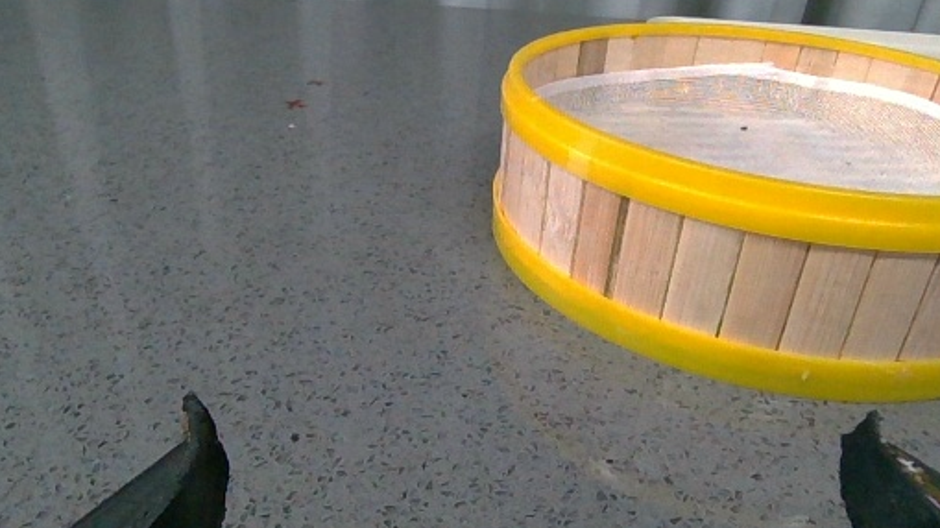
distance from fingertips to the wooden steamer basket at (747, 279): 14.1 cm
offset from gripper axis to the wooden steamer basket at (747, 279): right: 7.6 cm; down: 3.4 cm
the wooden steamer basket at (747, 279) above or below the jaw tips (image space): above
